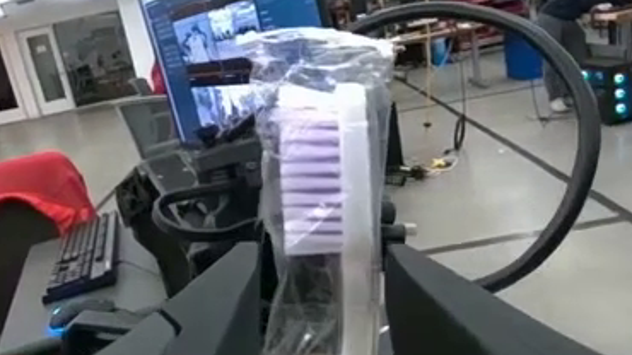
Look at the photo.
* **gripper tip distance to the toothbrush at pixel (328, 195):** 0.015 meters
